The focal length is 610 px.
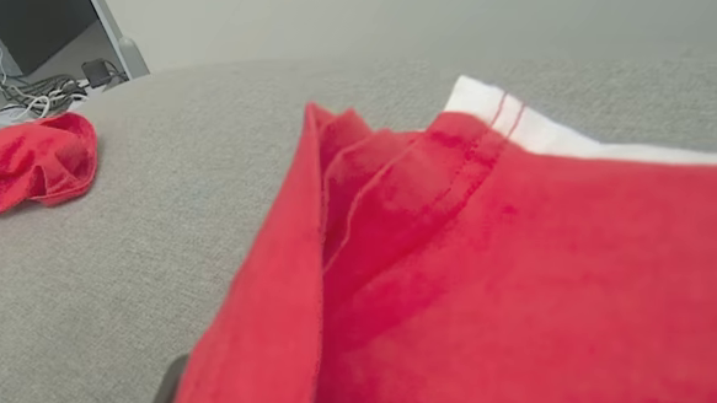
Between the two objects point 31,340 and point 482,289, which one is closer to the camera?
point 482,289

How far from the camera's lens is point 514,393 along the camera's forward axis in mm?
144

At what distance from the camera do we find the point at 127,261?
0.262 meters

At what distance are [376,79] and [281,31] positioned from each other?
0.534 m

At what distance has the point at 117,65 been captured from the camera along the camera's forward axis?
1753mm

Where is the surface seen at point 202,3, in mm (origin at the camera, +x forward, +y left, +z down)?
(894, 224, -281)

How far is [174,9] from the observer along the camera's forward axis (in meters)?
0.930

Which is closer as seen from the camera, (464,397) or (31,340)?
(464,397)

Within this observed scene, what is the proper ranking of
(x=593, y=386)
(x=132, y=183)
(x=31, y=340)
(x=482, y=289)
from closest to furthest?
1. (x=593, y=386)
2. (x=482, y=289)
3. (x=31, y=340)
4. (x=132, y=183)

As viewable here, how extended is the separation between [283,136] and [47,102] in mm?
1576

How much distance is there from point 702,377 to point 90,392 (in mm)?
179

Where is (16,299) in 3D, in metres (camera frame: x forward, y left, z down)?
(0.263, 0.164, 0.044)

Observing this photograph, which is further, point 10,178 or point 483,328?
point 10,178

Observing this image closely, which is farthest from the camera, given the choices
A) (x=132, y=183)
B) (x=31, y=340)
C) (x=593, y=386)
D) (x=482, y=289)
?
(x=132, y=183)

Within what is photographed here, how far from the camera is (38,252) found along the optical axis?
293 mm

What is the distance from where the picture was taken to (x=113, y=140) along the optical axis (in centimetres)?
39.6

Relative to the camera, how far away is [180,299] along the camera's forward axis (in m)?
0.228

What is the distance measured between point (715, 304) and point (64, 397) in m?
0.195

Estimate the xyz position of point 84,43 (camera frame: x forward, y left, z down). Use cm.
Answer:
(206.7, 94.3, -56.1)

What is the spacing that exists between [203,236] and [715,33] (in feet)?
1.684

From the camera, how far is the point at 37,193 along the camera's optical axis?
1.104 feet

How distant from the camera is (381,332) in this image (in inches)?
6.28

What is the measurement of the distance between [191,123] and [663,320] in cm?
29.1
